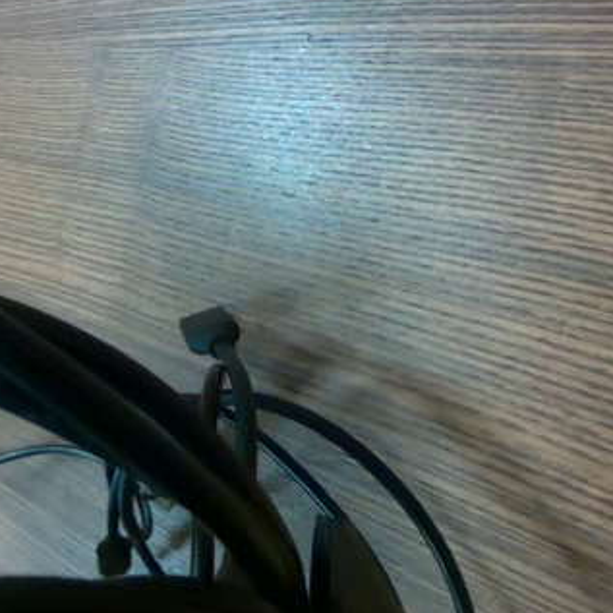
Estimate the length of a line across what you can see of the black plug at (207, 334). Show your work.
Real size ~ 1.7 cm
Endpoints: (186, 341), (238, 324)
Size in the image = sqrt((238 - 186)**2 + (341 - 324)**2) = 55 px
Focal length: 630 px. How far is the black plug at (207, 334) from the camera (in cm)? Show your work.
Depth = focal length * real size / size in the image = 630 * 1.7 / 55 = 19.5 cm
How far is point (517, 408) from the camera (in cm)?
15.2
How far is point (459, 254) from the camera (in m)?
0.16
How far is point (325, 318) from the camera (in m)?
0.18
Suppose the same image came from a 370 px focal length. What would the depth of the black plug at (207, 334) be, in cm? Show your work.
Depth = focal length * real size / size in the image = 370 * 1.7 / 55 = 11.4 cm
